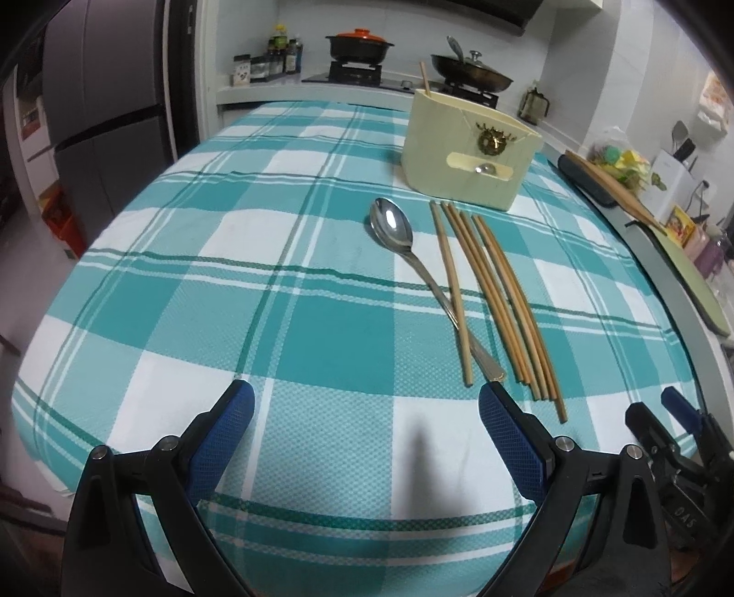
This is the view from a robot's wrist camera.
Find the distance between the cream utensil holder near column 468, row 152 and the camera. I need it in cm.
=> About 28.9 cm from the camera.
how far is the steel spoon near column 393, row 226 from the teal checked tablecloth near column 275, row 322 in real life
I need it in cm.
=> Around 13.7 cm, point to point.
Nearer to camera: the steel spoon near column 393, row 226, or the teal checked tablecloth near column 275, row 322?
=> The teal checked tablecloth.
How far back from the lens is point column 330, row 212? I need it in cm.
=> It's 28.2 cm away.
Tell me which of point column 395, row 74 and point column 396, row 337 sits nearer to the lens.
=> Looks like point column 396, row 337.
Which is closer: point column 205, row 359, point column 411, row 72?
=> It looks like point column 205, row 359 is nearer.
If you measured from the camera, would point column 282, row 477 or point column 193, row 241 be closer?
=> That would be point column 282, row 477.
